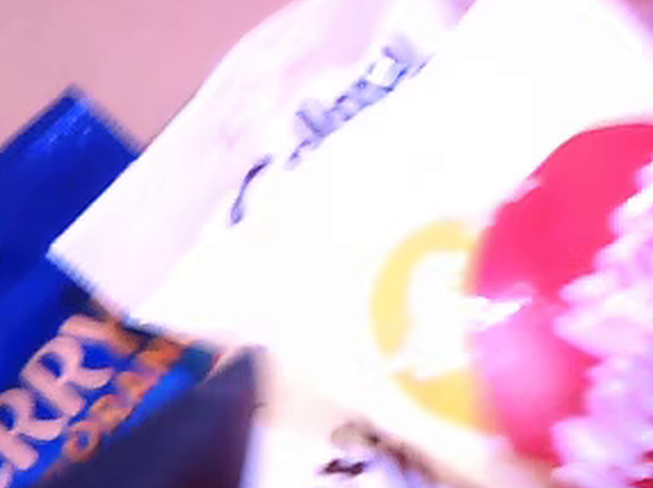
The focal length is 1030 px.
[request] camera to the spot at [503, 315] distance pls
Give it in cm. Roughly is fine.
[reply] 22 cm
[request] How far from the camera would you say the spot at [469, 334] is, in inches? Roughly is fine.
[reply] 9 in
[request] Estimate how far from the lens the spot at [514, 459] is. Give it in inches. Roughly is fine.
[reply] 8 in
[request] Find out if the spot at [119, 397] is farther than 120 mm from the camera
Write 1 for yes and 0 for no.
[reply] 1
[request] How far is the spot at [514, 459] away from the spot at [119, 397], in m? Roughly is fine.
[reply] 0.09 m
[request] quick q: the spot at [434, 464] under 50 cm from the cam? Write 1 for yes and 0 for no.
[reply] 1
